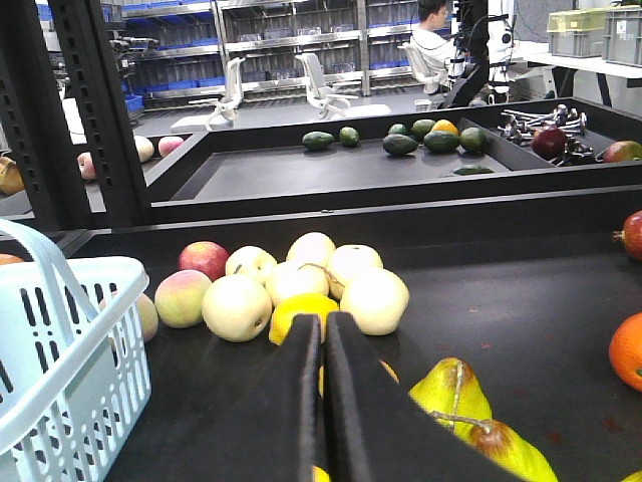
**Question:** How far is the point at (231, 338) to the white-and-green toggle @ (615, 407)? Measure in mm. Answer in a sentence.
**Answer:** I don't see a white-and-green toggle.

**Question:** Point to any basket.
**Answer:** (70, 346)

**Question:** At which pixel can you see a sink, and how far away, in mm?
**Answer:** The camera can't see the sink from here.

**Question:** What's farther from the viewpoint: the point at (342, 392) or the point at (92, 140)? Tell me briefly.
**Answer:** The point at (92, 140).

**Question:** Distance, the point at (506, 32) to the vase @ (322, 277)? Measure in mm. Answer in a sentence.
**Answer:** No vase in view, so I can't say.

